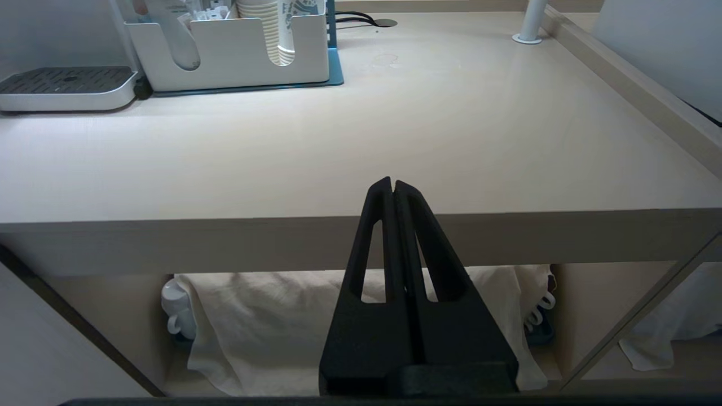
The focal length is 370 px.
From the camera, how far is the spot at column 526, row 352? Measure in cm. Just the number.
72.9
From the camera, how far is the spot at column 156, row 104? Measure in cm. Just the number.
54.8
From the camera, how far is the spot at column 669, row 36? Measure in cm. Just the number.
53.0
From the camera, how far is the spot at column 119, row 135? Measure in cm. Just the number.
48.8
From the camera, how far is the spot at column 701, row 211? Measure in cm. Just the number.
38.7
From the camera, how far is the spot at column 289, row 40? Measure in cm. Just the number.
54.1
